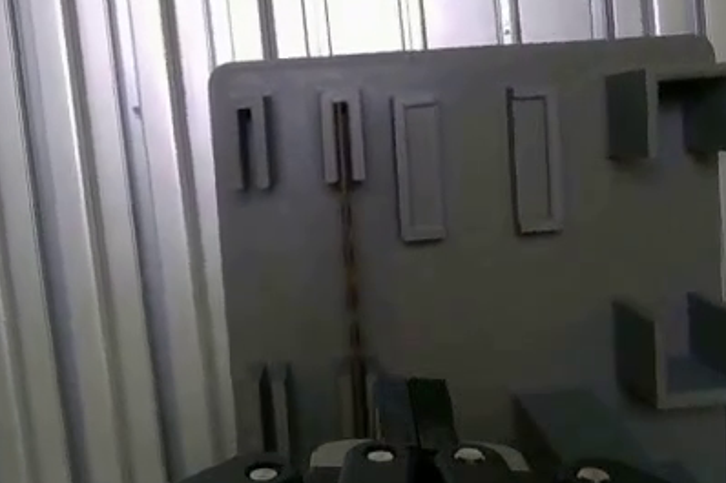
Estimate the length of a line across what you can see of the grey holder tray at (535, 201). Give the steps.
Actual span ~ 20.6 cm
Edge pixels: (222, 273), (720, 265)
Span in the image = sqrt((720 - 222)**2 + (273 - 265)**2) = 498 px
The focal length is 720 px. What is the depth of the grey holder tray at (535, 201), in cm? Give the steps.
Distance from the camera = focal length * actual span / span in the image = 720 * 20.6 / 498 = 29.8 cm
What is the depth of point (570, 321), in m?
0.297
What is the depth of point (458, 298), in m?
0.295
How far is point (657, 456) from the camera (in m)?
0.302
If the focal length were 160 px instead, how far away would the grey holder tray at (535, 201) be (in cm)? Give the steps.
Distance from the camera = focal length * actual span / span in the image = 160 * 20.6 / 498 = 6.6 cm
